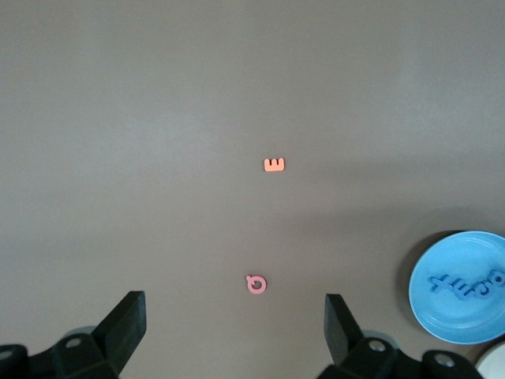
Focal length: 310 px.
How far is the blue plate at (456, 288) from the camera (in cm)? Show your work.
Actual size ≈ 19.0 cm
Edge pixels: (456, 234), (456, 343)
Size in pixels = 343 - 234 = 109 px
Distance = focal length * actual size / size in pixels = 310 * 19.0 / 109 = 54.0 cm
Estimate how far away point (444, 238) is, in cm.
49.2
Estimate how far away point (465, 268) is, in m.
0.521
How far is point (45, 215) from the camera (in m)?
0.541
